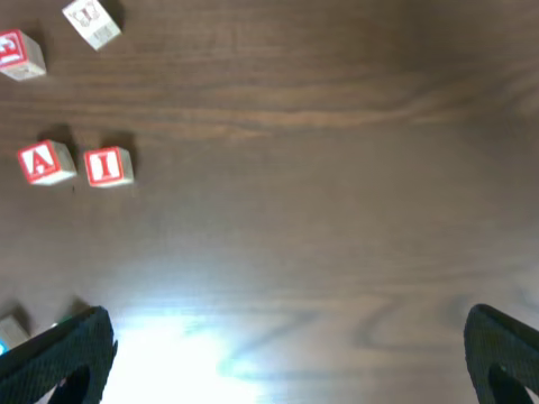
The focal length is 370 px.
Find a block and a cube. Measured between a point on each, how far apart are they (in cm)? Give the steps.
Block: at (14, 49), depth ≈ 31.4 cm
Cube: at (109, 166), depth ≈ 31.9 cm
Offset across the image ≈ 13.0 cm
Depth offset = 31.9 - 31.4 = 0.5 cm
Straight-line distance = √(offset across the image² + depth offset²) = √(13.0² + 0.5²) = 13.0 cm
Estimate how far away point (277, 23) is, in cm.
36.3
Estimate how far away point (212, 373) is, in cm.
35.5
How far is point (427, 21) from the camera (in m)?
0.376
